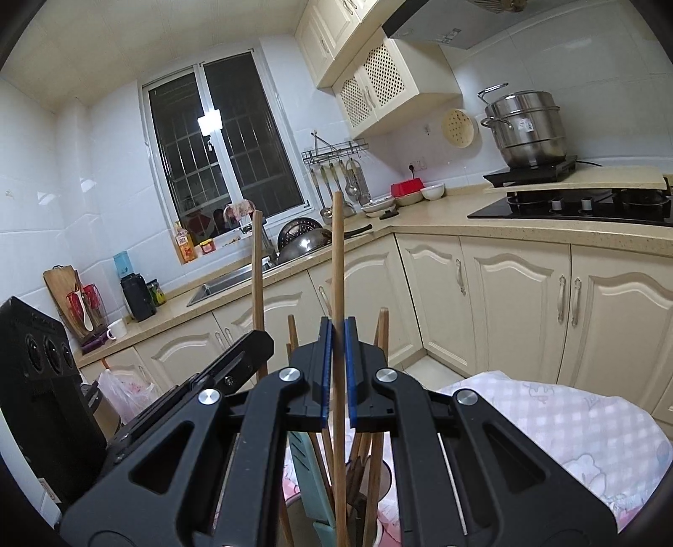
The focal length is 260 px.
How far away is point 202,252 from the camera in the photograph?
4.787 feet

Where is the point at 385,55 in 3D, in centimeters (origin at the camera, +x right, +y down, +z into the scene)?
(22.9, -100.5, 97.6)

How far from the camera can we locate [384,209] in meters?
1.56

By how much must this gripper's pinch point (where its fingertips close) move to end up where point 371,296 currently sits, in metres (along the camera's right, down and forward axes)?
(0.146, 0.132, 1.055)

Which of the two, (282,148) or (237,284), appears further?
(282,148)

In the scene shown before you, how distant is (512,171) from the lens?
663 mm

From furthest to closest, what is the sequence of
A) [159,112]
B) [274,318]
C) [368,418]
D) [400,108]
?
1. [159,112]
2. [400,108]
3. [274,318]
4. [368,418]

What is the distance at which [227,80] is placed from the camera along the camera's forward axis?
4.567 ft

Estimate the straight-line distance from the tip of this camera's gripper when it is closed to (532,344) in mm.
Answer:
819

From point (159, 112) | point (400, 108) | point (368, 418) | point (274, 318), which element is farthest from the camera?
point (159, 112)

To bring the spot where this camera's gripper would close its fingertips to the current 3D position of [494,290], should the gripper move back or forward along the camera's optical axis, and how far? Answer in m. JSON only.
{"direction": "forward", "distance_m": 0.604}

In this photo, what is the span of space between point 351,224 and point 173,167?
4.009ft

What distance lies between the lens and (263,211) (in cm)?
162.0

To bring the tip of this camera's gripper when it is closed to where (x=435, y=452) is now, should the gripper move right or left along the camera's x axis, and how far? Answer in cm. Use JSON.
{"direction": "right", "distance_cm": 2.1}

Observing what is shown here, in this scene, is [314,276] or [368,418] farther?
[314,276]

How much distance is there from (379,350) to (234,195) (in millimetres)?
1653

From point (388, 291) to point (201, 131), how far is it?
1529 millimetres

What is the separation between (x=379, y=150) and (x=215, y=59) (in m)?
1.43

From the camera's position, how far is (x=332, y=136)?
1.62m

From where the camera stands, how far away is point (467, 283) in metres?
0.85

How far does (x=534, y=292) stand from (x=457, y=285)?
0.34 metres

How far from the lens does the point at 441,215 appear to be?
1012 millimetres

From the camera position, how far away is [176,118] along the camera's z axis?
51.89 inches

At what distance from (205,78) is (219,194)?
90.5cm

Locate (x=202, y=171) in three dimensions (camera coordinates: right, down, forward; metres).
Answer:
(-0.881, -0.567, 1.440)

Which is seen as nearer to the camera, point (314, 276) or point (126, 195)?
point (314, 276)

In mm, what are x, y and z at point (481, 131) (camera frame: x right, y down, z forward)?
(723, -651, 1060)
